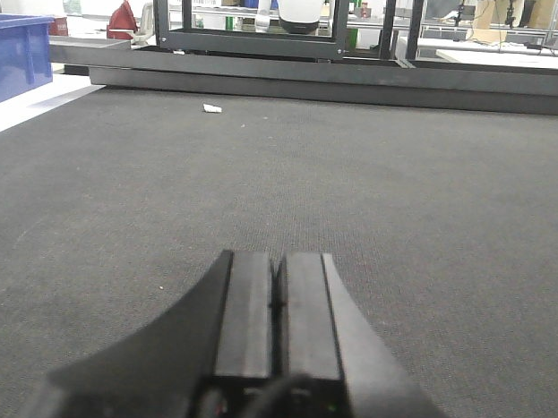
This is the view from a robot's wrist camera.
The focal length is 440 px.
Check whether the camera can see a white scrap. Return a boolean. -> true
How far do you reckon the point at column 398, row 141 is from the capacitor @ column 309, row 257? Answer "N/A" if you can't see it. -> N/A
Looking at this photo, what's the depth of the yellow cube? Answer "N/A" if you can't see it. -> N/A
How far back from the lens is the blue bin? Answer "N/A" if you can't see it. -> The depth is 83.0 cm.
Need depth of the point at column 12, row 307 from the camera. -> Roughly 31.1 cm from the viewpoint.
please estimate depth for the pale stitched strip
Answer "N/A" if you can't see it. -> N/A
